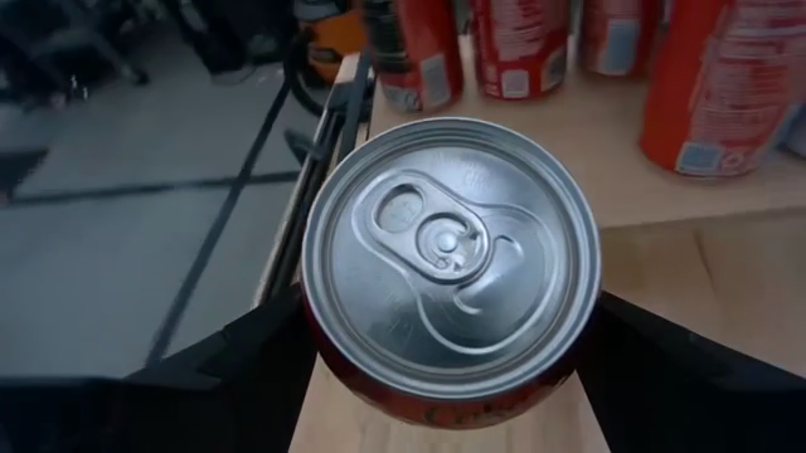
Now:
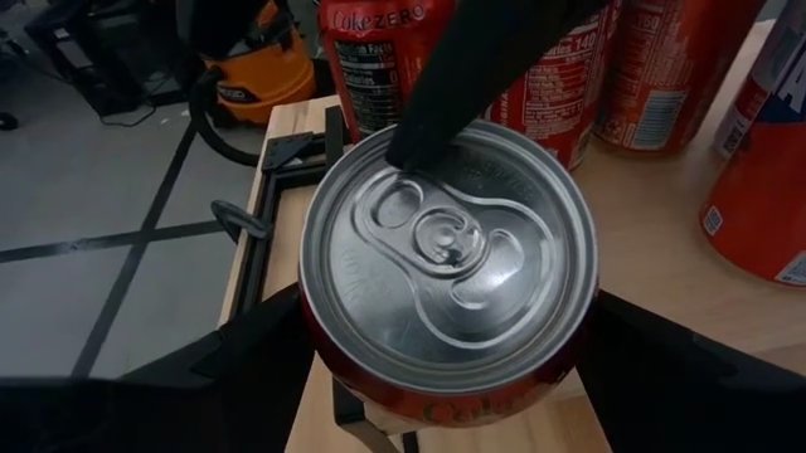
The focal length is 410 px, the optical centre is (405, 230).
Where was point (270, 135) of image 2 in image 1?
[337, 81]
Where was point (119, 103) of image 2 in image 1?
[226, 63]
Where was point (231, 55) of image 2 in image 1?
[322, 17]
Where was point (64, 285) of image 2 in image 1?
[177, 217]
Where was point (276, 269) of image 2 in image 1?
hidden
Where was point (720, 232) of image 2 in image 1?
[644, 135]
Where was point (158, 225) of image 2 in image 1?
[253, 172]
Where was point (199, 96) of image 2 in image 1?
[292, 56]
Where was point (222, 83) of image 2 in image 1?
[312, 44]
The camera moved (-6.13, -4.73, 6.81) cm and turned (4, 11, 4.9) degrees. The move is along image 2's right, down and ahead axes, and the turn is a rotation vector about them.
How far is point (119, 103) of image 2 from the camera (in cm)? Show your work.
In image 1: (226, 63)
Lens distortion: small
Without the rotation = (226, 63) rotated by (-4, -11, -4.9) degrees = (114, 99)
Disparity in x = 114 - 119 = -5 px, too small to triangulate
Estimated depth ≈ 235.4 cm
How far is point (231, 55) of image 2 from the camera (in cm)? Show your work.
In image 1: (322, 17)
Lens distortion: small
Without the rotation = (322, 17) rotated by (-4, -11, -4.9) degrees = (222, 51)
Disparity in x = 222 - 231 = -9 px, too small to triangulate
Estimated depth ≈ 171.1 cm
